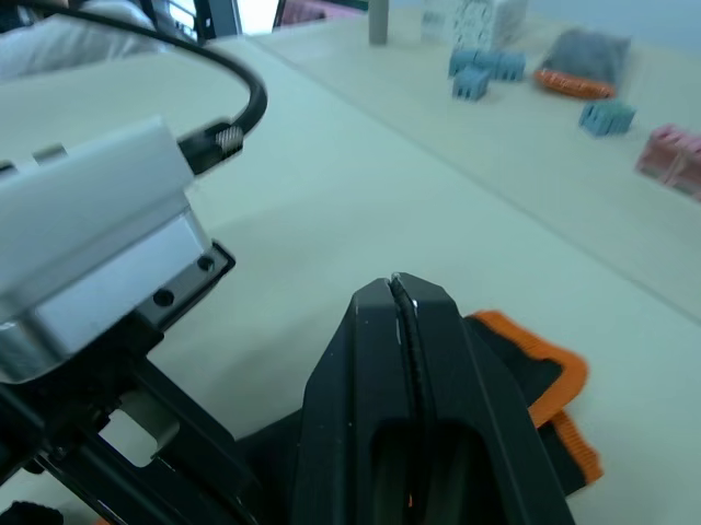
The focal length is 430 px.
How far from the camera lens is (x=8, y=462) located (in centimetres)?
9.3

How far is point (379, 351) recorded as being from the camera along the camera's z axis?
0.065m

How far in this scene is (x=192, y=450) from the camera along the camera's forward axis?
112 millimetres

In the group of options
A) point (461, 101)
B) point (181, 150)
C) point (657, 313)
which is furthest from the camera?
point (461, 101)

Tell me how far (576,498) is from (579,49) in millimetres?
478

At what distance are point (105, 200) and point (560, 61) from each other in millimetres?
486

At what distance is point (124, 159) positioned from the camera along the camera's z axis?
0.083 m

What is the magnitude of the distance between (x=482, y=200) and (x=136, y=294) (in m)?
0.236

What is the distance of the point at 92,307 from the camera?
0.083m

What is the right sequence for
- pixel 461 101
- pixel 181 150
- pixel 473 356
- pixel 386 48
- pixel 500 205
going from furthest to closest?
pixel 386 48
pixel 461 101
pixel 500 205
pixel 181 150
pixel 473 356

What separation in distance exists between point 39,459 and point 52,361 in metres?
0.035

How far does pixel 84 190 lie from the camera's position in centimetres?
7.8

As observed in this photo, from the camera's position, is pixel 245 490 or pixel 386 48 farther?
pixel 386 48

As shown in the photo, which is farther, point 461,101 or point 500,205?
point 461,101

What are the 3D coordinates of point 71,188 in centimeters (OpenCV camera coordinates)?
(-5.0, -1.3, 7.6)

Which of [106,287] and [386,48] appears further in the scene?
[386,48]

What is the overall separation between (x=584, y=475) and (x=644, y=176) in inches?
9.35

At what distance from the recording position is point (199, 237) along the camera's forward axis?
10.1 centimetres

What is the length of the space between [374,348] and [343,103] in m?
0.373

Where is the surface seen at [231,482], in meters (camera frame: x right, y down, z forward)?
(-0.032, 0.059, 0.112)

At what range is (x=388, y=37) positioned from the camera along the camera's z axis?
0.563 meters

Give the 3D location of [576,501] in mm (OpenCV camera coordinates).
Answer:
(74, 80, 139)

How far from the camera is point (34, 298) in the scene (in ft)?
0.245
